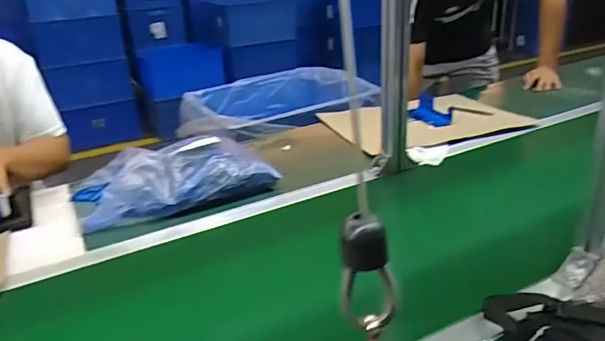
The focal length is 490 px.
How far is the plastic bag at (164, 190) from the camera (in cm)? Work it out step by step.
Edges: (71, 200), (266, 162)
Actual size ≈ 39.8 cm
Size in pixels = sqrt((266 - 71)^2 + (200 - 162)^2) = 199 px
Depth = focal length * actual size / size in pixels = 490 * 39.8 / 199 = 98.0 cm
